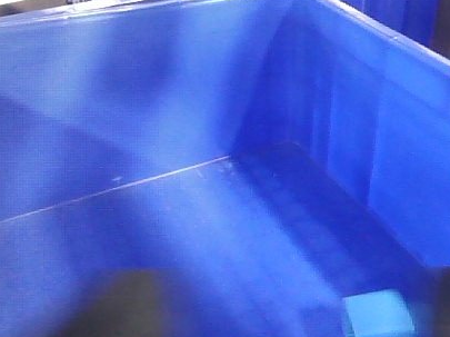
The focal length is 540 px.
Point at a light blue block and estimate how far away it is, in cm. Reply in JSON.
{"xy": [379, 326], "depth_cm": 33.0}
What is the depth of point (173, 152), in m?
0.490
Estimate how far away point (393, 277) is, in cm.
40.8
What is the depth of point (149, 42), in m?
0.425
